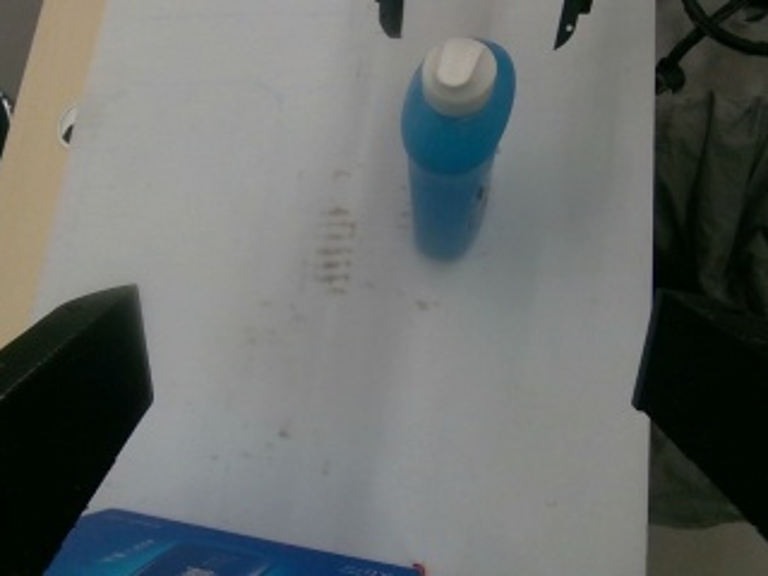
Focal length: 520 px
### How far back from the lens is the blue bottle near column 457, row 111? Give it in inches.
9.2 in

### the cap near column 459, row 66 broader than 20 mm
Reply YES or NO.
YES

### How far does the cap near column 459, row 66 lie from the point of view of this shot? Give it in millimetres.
221 mm

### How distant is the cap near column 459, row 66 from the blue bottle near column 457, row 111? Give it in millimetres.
20 mm

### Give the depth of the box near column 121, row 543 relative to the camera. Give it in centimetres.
32.9 cm

